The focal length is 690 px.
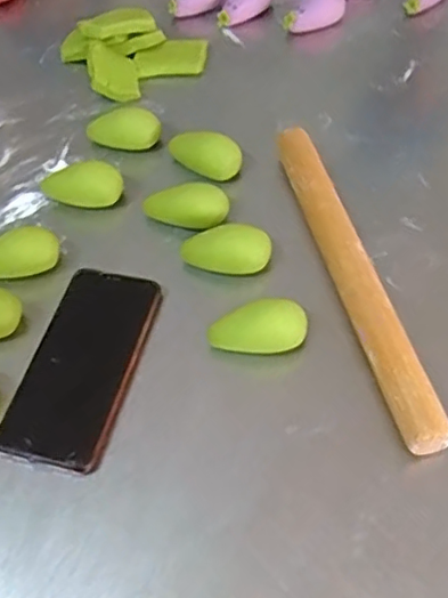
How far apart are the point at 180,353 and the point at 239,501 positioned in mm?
123

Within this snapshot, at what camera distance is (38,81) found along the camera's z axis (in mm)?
723

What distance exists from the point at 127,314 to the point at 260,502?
172 mm

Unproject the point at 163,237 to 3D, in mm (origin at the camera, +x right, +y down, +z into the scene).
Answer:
(-52, -53, 592)

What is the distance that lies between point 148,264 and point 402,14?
42.2 centimetres

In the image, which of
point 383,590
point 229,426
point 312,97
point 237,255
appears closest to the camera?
point 383,590

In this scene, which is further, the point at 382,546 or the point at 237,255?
the point at 237,255

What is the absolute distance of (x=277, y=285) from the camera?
551mm

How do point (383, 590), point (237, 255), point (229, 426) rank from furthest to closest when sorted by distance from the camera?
point (237, 255)
point (229, 426)
point (383, 590)

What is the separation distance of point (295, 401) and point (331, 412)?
2.6cm

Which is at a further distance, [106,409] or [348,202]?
[348,202]

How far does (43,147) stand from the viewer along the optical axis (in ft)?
2.172

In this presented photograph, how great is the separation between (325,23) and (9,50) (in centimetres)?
35.6

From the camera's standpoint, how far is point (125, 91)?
69.2cm

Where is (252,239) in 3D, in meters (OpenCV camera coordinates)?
(0.022, -0.047, 0.540)

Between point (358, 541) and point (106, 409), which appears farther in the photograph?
point (106, 409)

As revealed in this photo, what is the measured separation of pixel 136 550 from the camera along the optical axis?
43.7cm

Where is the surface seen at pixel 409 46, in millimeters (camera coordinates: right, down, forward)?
(196, -267, 722)

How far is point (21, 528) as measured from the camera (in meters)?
0.454

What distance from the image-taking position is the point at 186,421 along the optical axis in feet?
1.604

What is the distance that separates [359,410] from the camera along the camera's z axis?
47.5 cm

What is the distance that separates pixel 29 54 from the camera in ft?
2.462

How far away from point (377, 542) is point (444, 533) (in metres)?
0.041
